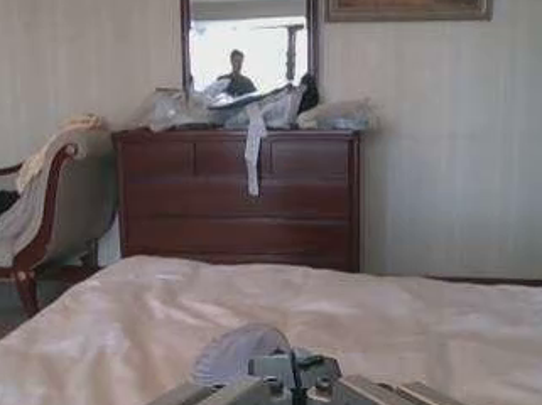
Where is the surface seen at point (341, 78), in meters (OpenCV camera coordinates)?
(0.363, -0.639, 3.434)

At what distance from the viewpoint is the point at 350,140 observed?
2976 mm

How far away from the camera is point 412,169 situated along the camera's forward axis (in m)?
3.446

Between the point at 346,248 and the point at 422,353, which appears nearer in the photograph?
the point at 422,353

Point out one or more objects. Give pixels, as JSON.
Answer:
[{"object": "wood-framed mirror", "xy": [245, 4]}]

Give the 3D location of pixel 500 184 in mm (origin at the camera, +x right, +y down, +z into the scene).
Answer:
(1163, -89, 3385)

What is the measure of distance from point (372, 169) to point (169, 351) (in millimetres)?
2512

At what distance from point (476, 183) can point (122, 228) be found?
5.908 feet

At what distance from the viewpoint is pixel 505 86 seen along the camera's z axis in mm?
3309

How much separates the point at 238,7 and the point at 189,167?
0.917m

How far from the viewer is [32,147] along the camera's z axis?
377.6 cm

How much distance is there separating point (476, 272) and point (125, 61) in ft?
7.181

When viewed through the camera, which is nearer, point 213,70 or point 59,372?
point 59,372

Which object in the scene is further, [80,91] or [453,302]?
[80,91]

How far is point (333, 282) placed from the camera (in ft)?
4.854

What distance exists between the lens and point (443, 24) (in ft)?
10.864

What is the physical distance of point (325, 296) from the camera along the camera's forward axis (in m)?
1.399

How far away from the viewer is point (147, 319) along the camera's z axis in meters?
1.269
